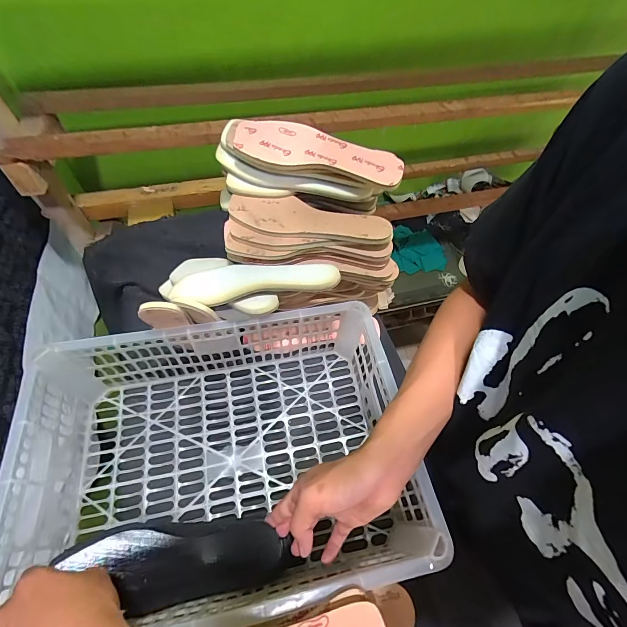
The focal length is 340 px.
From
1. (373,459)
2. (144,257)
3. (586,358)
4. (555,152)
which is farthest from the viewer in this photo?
(144,257)

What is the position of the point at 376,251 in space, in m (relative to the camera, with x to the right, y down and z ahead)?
(0.093, -0.092, 0.495)

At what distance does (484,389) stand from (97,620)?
0.37 metres

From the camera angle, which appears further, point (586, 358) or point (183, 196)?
point (183, 196)

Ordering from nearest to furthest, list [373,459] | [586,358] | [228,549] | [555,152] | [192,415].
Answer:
[586,358]
[555,152]
[373,459]
[228,549]
[192,415]

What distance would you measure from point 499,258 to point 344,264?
0.761 ft

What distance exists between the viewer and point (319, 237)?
1.584 ft

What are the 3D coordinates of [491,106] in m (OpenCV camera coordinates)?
(0.347, -0.402, 0.652)

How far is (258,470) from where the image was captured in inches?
19.08

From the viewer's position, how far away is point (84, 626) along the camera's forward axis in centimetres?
24.2

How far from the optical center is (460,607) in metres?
0.42

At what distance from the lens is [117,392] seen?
0.53 m

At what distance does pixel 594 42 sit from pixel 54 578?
145.7 cm

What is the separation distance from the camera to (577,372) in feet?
0.73

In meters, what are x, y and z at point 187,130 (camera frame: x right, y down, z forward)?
(-0.211, -0.306, 0.561)

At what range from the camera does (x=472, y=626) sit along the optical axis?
409 mm

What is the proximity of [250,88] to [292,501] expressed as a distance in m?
0.70

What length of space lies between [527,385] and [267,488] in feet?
1.19

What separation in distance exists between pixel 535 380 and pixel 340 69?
982 mm

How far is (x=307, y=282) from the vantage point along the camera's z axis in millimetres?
450

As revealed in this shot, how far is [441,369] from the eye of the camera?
36.4 centimetres

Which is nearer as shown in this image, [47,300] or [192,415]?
[192,415]

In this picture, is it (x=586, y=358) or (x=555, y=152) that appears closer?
(x=586, y=358)
